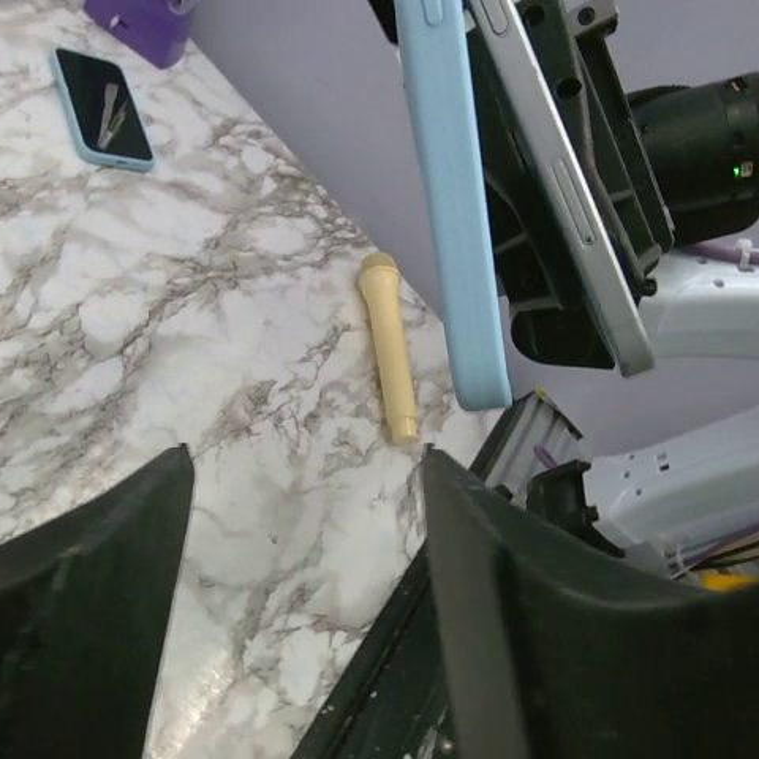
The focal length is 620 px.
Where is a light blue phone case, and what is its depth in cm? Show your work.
Pixel: (432, 27)
Edge pixels: (429, 206), (484, 199)
Size in the image = sqrt((484 - 429)^2 + (206 - 199)^2) = 55 px
True size ≈ 1.1 cm
Distance from the camera = focal length * true size / size in the image = 620 * 1.1 / 55 = 12.4 cm
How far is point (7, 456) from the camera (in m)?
0.408
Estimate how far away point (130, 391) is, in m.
0.486
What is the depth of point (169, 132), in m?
0.676
